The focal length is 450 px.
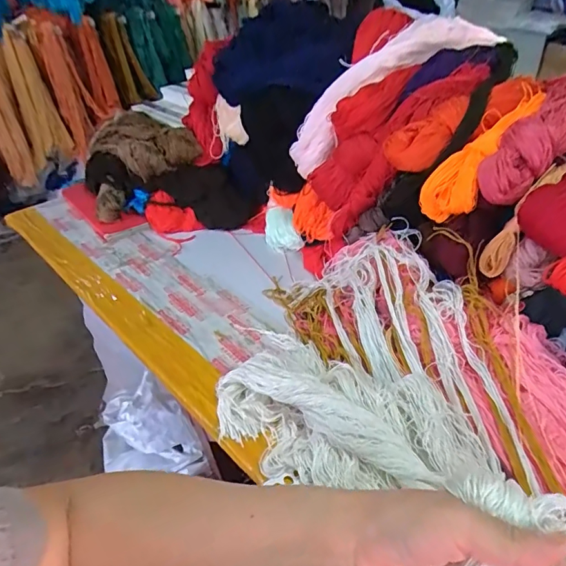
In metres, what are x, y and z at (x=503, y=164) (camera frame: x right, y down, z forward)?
(0.260, -0.139, 0.516)

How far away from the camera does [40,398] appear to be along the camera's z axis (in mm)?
1460

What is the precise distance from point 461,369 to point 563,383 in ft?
0.37

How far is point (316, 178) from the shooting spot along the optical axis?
0.77 meters

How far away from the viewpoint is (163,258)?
2.888ft

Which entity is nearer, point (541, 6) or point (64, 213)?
point (64, 213)

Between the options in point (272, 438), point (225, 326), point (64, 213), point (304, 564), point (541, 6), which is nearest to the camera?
point (304, 564)

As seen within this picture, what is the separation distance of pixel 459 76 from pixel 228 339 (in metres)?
0.53

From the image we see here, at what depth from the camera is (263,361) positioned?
572mm

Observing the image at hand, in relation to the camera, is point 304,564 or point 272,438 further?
point 272,438

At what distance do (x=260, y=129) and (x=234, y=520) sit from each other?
755 millimetres

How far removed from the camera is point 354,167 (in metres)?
0.73

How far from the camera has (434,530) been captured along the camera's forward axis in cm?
21.8

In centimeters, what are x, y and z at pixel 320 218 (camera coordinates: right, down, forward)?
(7.0, -11.3, 80.7)

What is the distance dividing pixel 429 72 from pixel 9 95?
7.082 ft

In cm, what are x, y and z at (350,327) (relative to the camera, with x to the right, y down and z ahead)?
(9.6, 6.3, 62.0)

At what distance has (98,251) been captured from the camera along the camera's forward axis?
0.92 metres

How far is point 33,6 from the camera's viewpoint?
1.88 meters

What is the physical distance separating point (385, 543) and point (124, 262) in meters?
0.77

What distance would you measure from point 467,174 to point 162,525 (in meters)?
0.51

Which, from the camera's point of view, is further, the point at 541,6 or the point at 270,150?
the point at 541,6

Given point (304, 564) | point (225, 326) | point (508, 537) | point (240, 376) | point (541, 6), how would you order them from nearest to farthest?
point (508, 537), point (304, 564), point (240, 376), point (225, 326), point (541, 6)

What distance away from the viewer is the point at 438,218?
60.3 centimetres
